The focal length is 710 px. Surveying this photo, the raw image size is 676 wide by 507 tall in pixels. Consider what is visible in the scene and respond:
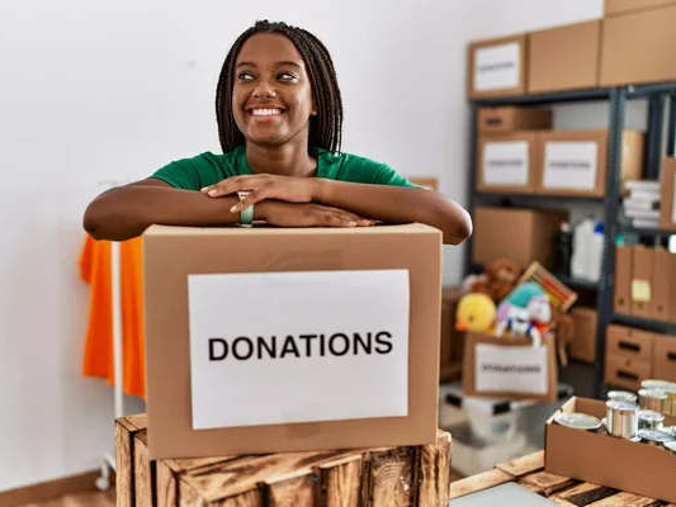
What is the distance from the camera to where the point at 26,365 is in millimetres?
2660

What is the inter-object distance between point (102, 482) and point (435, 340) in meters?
2.31

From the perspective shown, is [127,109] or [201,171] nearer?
[201,171]

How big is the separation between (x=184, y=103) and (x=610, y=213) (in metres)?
1.89

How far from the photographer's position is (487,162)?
367 cm

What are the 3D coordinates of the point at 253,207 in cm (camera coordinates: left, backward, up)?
(12, -96, 6)

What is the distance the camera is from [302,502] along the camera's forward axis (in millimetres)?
823

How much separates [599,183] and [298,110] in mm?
2394

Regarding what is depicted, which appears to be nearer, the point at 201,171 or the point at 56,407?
the point at 201,171

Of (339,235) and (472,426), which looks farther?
(472,426)

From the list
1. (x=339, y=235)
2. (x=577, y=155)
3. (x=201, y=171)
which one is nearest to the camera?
(x=339, y=235)

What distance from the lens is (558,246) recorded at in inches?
141

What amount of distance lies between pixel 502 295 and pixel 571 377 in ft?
2.05

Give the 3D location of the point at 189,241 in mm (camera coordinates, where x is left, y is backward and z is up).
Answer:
(172, -820, 14)

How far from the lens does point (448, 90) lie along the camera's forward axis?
3.72 meters

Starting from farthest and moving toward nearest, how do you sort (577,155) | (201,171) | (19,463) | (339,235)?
(577,155)
(19,463)
(201,171)
(339,235)

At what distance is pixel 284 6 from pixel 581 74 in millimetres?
1359

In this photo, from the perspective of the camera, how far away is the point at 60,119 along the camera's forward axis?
8.64 feet

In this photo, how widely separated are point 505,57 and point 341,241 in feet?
9.68

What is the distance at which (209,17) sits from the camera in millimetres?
2927

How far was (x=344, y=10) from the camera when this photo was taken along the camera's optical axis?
3.32 m

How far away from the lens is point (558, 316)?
3.21 m

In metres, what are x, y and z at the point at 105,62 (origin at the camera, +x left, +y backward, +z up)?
(0.88, -2.70, 0.73)
